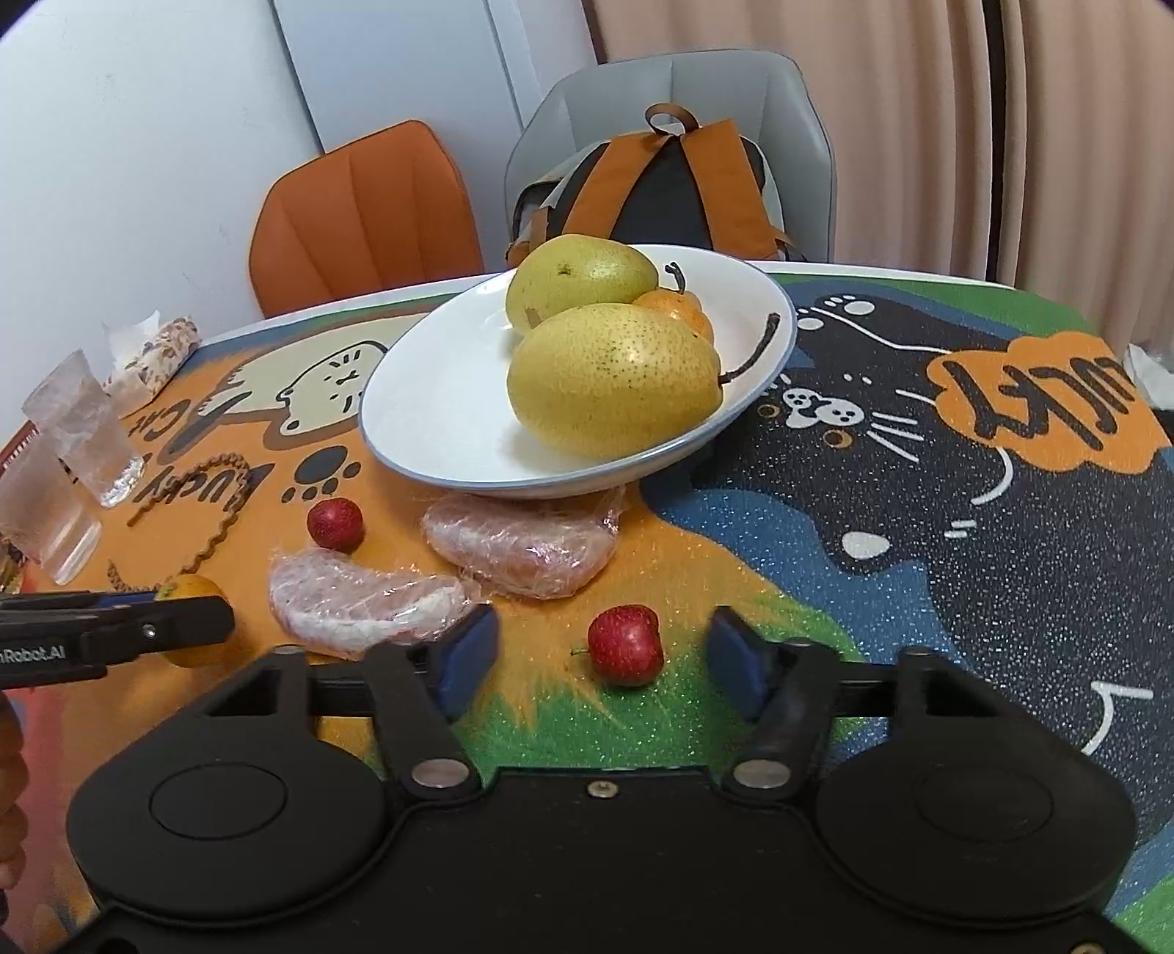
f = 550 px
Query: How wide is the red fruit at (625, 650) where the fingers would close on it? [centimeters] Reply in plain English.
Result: To fit around the red fruit at (625, 650), the fingers should spread 2 centimetres.
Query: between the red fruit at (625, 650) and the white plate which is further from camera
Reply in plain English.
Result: Looking at the red fruit at (625, 650) and the white plate, the one further back is the white plate.
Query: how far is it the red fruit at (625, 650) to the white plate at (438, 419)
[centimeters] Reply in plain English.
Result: The real-world distance between the red fruit at (625, 650) and the white plate at (438, 419) is approximately 16 centimetres.
